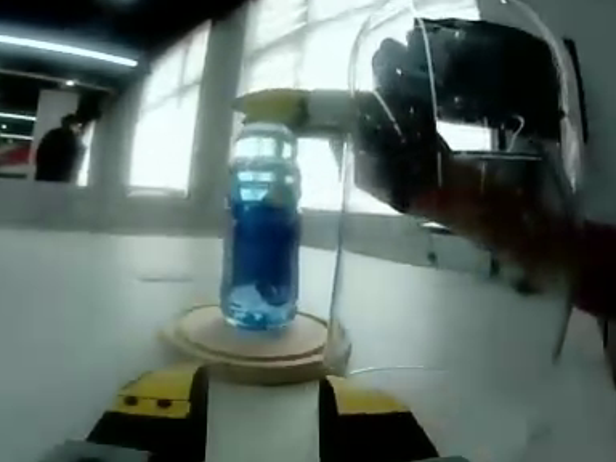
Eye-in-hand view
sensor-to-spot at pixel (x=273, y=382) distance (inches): 9.1
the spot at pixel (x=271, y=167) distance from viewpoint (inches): 10.9
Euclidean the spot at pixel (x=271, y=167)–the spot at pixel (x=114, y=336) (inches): 8.3
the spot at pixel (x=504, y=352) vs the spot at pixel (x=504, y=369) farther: spot at pixel (x=504, y=352)
